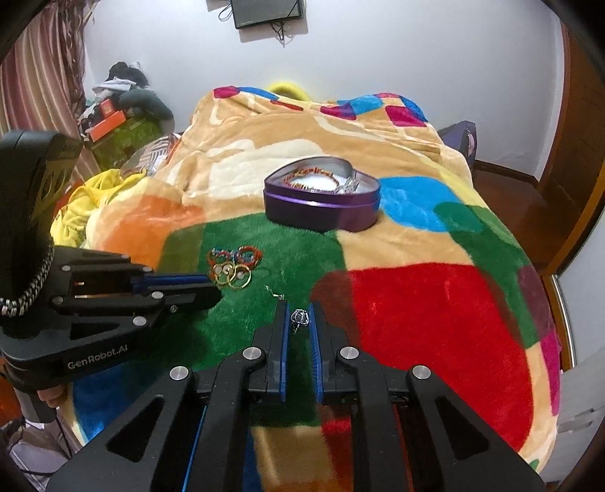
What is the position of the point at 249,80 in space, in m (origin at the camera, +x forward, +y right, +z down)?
(1.180, -0.287, -1.079)

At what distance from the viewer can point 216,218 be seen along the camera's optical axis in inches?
8.80

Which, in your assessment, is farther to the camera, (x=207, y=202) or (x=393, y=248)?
(x=207, y=202)

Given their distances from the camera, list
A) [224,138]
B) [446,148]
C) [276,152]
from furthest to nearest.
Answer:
[446,148] → [224,138] → [276,152]

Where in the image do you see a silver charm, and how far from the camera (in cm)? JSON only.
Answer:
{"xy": [300, 319], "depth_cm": 13.6}

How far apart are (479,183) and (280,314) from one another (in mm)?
1665

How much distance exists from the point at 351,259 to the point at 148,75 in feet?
6.603

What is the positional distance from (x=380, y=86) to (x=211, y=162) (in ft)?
4.235

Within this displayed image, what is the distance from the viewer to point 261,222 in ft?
0.696

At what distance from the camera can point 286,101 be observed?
0.674 meters

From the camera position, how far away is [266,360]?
77 millimetres

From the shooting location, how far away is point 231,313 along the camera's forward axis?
5.65 inches

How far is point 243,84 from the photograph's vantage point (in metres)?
1.205

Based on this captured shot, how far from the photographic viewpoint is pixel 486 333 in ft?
0.342

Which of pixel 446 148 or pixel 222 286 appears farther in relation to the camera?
pixel 446 148

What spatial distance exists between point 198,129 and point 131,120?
118.9 cm

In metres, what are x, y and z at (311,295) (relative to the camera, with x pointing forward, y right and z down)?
(0.149, 0.011, 0.029)

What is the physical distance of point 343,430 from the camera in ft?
0.293
